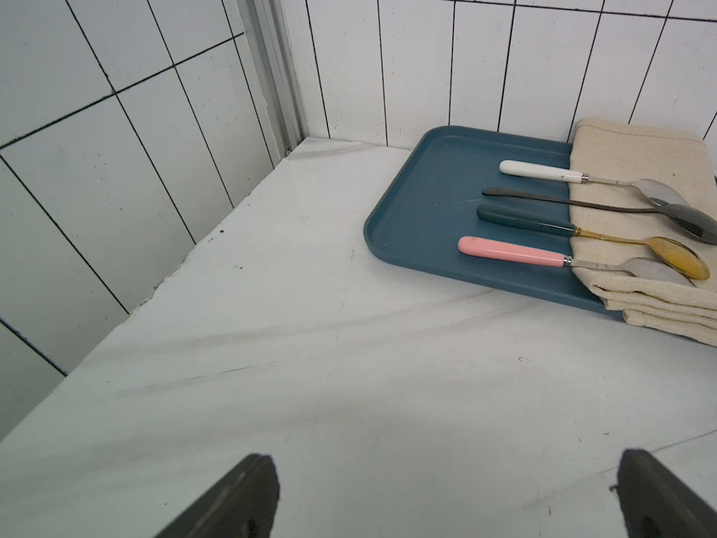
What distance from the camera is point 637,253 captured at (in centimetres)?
24.0

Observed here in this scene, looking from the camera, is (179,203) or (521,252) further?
(179,203)

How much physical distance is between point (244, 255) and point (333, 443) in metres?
0.167

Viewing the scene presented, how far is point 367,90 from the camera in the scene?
42.2cm

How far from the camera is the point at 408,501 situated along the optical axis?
0.573ft

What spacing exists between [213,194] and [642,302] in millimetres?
391

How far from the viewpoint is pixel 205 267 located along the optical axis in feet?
1.020

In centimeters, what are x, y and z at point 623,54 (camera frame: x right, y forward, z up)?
(24.8, 29.5, 19.0)

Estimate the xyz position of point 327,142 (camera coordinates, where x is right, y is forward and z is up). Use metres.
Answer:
(-0.032, 0.445, 0.141)

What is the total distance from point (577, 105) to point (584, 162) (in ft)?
0.226

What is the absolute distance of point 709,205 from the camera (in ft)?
0.874

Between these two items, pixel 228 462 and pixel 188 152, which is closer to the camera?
pixel 228 462

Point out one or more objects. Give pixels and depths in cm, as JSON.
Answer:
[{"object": "dark blue tray", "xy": [421, 203], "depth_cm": 33.0}]

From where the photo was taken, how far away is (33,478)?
215 millimetres

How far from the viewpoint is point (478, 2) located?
0.328 m

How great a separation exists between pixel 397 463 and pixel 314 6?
41.1 cm

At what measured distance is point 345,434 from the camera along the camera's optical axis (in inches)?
7.94

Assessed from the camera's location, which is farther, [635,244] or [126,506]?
[635,244]
